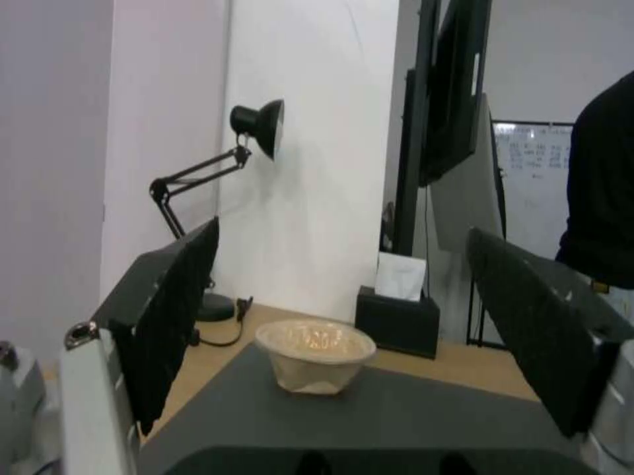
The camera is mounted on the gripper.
Say how much deeper the spot at (316, 134) sits than the spot at (607, 412).
Answer: 35.7 inches
camera to the spot at (33, 46) distance pls
Answer: 32.1 inches
Distance from camera to the spot at (114, 81): does it exceed 60 inches?
Answer: No
What's the range from the camera to the spot at (512, 130)?
Answer: 102.4 inches
In three-dimensional space, how far apart are the spot at (194, 181) and the spot at (598, 357)?
Answer: 34.8 inches
What is the distance between the camera and the spot at (598, 357)?
Answer: 3.0 inches
Can you tell how far the spot at (194, 181) is from the camera?
Answer: 33.8 inches
how far apart the spot at (114, 81) and the spot at (316, 134)
Answer: 27.3 inches
